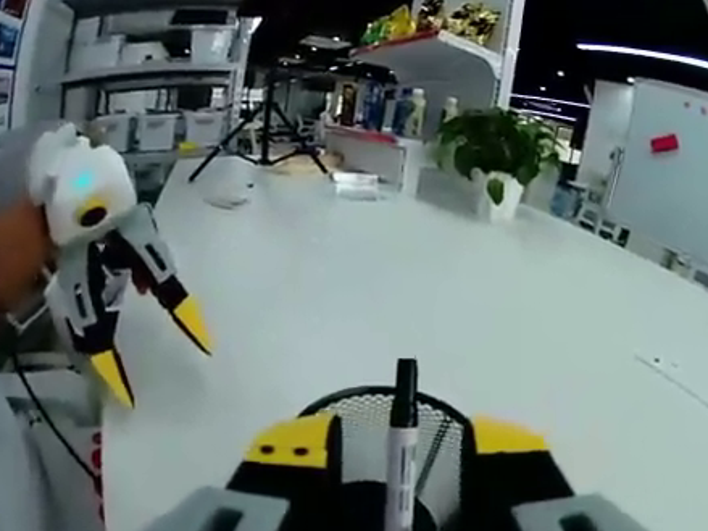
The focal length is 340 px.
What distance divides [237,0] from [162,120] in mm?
936

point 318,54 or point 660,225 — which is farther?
point 318,54

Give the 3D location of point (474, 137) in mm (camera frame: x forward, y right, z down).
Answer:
(792, 305, -331)

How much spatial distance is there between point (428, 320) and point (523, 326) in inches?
4.92

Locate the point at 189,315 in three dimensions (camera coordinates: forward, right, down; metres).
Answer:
(0.246, -0.132, 0.040)

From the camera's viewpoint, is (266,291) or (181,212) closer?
(266,291)

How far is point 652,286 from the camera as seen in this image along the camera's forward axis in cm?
52.9

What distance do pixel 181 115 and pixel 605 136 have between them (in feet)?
16.717

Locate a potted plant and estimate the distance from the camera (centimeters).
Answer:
(494, 152), 76.1 centimeters

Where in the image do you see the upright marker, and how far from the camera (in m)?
(400, 457), 0.104 m

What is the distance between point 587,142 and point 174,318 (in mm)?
5385

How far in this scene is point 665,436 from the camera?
19.3cm

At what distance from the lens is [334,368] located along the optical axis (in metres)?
0.306

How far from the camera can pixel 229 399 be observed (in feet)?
0.839

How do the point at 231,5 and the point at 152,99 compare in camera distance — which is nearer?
the point at 231,5

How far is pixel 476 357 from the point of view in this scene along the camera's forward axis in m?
0.330

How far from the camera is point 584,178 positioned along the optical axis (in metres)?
3.947

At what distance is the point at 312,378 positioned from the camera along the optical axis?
0.291 m

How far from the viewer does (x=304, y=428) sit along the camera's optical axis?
0.299 ft

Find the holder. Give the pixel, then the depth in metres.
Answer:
[429, 425], 0.149 metres
